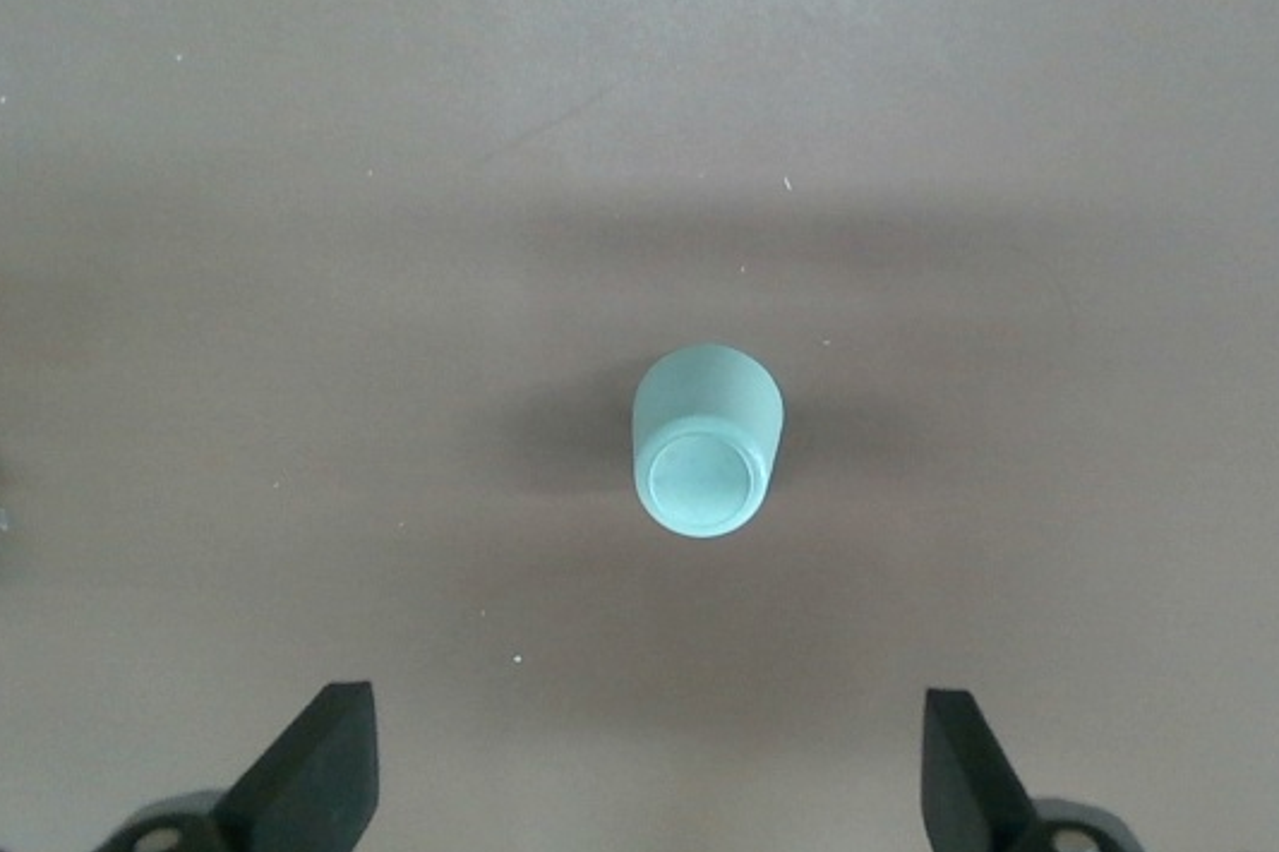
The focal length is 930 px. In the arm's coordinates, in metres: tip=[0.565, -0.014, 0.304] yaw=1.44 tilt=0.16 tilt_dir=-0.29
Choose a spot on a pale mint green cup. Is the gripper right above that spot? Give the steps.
Pale mint green cup: at (706, 404)
Where the gripper would land: (707, 328)
Error right in the picture ≈ 0.000 m
Error up in the picture ≈ -0.019 m
Picture right, in the arm's axes = (cos(yaw), sin(yaw)) = (cos(1.44), sin(1.44)) = (0.130, 0.991)
Picture up, in the arm's axes = (-sin(yaw), cos(yaw)) = (-0.991, 0.130)
Move = error right × picture right + error up × picture up = 0.000 × (0.130, 0.991) + (-0.019) × (-0.991, 0.130) = (0.019, -0.002) m
New position = tip + move = (0.565, -0.014) + (0.019, -0.002) = (0.584, -0.016) m
Distance to move = √(0.019² + (-0.002)²) = 0.019 m
Lined up (within 0.02 m)? 0.019 < 0.02, so yes
